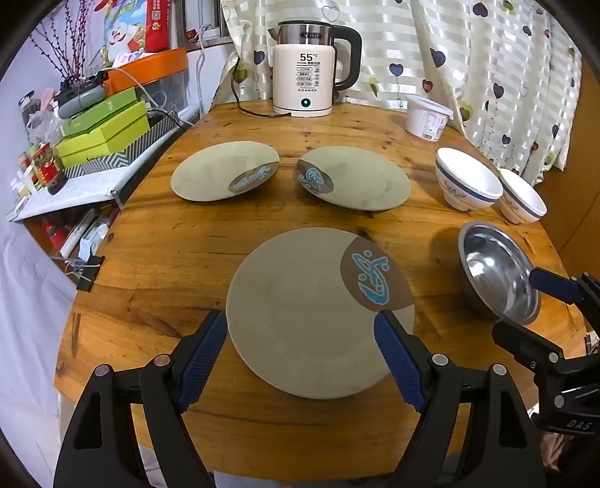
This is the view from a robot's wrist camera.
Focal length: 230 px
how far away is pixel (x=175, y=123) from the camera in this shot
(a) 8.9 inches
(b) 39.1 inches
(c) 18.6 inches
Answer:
c
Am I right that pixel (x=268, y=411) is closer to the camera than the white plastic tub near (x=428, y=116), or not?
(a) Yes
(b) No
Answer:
a
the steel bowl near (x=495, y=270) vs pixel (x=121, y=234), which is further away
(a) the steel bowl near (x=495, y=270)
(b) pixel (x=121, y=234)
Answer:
b
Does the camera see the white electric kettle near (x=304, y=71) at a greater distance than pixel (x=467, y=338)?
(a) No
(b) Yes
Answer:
b
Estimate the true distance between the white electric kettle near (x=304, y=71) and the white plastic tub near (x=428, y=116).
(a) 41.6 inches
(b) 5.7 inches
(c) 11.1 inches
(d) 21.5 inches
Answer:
c
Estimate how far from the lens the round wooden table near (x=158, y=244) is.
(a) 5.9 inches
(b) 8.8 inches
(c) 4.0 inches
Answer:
b
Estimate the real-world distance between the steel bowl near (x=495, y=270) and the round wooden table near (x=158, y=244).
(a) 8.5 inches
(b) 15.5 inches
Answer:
b
